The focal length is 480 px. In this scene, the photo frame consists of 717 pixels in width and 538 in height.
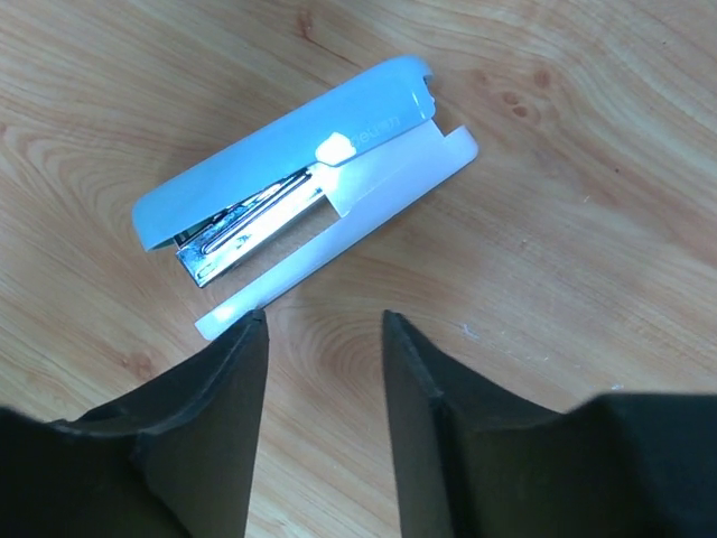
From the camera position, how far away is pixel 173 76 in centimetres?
16.4

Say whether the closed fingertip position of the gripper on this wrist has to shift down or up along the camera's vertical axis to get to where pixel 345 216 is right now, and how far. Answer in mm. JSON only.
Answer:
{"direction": "up", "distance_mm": 32}

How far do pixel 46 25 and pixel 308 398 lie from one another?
0.551 feet

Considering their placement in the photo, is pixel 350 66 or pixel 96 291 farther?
pixel 96 291

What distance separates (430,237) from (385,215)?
32mm

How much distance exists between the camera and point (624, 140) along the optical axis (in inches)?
6.13

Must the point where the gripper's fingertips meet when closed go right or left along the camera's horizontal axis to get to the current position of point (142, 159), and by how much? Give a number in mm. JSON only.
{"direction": "left", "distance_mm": 63}

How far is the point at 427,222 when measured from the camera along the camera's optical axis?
0.17 meters

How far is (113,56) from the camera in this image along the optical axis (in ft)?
0.54

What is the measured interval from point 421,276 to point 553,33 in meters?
0.09

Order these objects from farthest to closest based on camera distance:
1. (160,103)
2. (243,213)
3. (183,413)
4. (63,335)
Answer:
(63,335) > (160,103) > (243,213) > (183,413)

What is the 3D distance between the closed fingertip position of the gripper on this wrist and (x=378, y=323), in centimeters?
3.5

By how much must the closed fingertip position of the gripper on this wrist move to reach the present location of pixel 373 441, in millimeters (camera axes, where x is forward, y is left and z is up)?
(34, -22, -48)

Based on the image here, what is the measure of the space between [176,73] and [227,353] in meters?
0.11

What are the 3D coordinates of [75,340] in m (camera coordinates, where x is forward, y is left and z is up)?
(0.187, 0.115, -0.029)

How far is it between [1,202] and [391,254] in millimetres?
155

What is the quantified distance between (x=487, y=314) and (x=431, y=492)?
0.10m

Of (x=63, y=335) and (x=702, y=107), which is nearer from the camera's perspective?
(x=702, y=107)

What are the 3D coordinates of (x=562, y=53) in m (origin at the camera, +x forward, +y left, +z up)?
(0.153, -0.063, 0.067)

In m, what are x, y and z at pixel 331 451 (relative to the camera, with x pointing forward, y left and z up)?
(0.185, 0.011, -0.070)

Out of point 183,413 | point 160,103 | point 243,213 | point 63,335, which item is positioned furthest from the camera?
point 63,335

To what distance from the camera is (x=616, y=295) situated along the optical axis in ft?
0.54

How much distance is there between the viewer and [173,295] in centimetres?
17.9

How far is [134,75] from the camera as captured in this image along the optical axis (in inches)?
6.52

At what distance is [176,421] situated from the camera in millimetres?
64

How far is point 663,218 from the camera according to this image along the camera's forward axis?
0.16 metres

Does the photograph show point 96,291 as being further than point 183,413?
Yes
